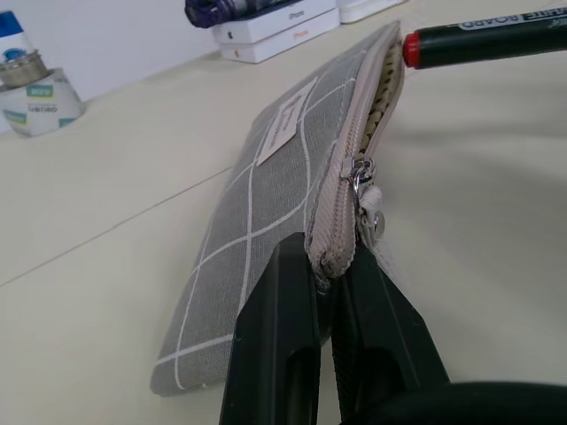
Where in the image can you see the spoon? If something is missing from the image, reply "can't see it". can't see it
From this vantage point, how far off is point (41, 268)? 0.221 m
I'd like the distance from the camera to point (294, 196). 0.131 m
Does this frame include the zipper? yes
